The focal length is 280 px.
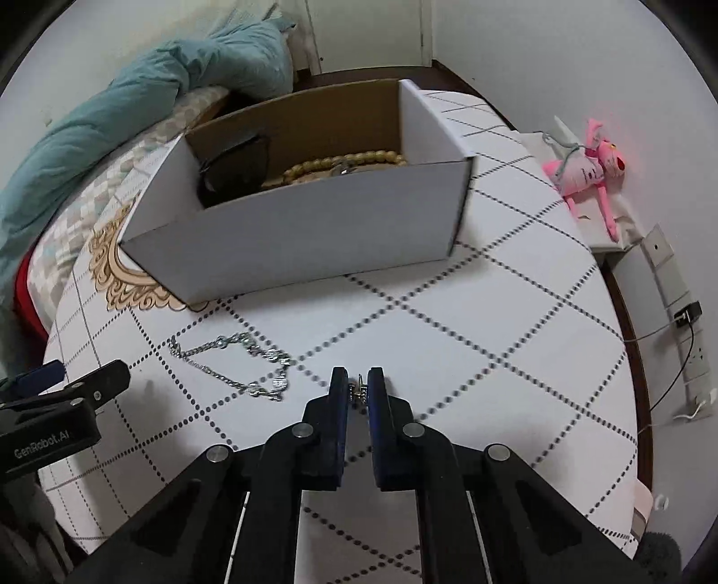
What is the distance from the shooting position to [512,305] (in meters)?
0.140

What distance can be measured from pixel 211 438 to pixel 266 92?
1.189 meters

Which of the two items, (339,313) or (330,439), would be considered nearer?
(330,439)

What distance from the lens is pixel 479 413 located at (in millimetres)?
118

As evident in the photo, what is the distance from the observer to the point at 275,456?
0.064 metres

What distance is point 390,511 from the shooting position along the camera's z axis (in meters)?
0.101

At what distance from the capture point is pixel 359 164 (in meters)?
0.205

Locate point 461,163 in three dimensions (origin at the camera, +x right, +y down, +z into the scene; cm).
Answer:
(4.3, -5.8, 9.7)

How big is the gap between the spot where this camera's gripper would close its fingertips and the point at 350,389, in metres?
0.006

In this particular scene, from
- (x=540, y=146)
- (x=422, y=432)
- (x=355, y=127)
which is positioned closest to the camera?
(x=422, y=432)

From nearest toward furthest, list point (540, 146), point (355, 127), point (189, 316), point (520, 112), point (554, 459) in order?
1. point (554, 459)
2. point (189, 316)
3. point (355, 127)
4. point (540, 146)
5. point (520, 112)

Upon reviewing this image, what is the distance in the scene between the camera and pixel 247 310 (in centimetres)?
15.8

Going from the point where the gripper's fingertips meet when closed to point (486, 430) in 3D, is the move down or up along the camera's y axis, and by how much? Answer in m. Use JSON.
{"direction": "down", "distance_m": 0.023}

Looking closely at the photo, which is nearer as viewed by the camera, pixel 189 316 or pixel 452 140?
pixel 452 140

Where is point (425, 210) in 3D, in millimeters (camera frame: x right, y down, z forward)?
(31, -44, 119)

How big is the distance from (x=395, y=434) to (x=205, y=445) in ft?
0.368

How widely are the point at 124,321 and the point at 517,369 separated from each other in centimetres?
27.7

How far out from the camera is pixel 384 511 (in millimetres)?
102

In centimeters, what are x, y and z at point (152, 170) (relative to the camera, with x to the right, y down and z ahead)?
(-29.3, -19.4, 28.1)

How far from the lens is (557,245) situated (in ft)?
0.505

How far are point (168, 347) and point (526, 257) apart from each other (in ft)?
0.791

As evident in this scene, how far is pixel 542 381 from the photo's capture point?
119mm

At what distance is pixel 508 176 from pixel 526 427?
0.192m

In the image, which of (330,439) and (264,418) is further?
(264,418)

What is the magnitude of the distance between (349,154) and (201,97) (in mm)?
705

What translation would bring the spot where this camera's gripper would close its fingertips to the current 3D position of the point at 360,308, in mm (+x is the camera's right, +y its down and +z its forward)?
(1, -35, 21)

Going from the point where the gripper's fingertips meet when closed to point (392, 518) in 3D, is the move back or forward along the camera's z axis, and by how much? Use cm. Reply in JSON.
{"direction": "back", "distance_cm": 3.0}
